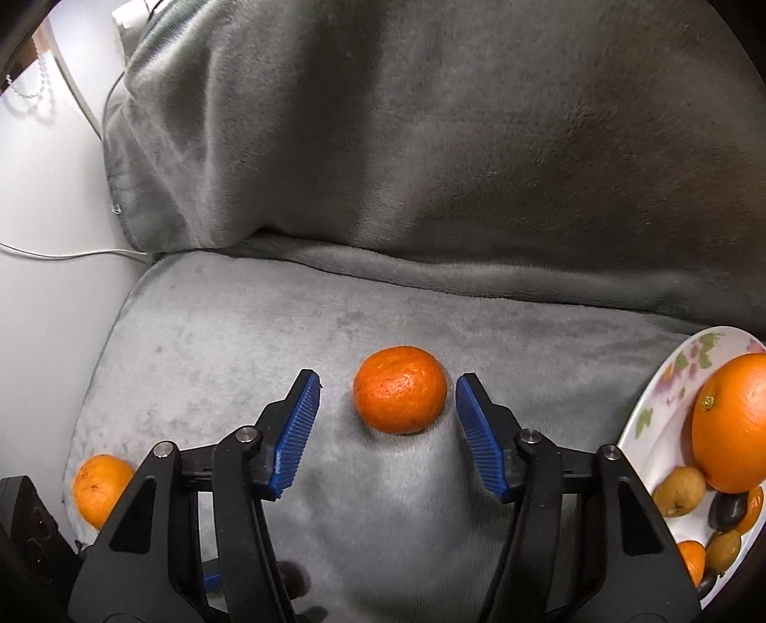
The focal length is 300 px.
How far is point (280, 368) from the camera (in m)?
0.166
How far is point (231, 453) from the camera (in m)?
0.065
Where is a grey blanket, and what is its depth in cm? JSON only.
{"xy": [334, 479], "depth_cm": 12.4}
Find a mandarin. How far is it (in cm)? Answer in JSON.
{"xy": [399, 388], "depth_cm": 11.1}
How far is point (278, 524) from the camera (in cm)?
11.4
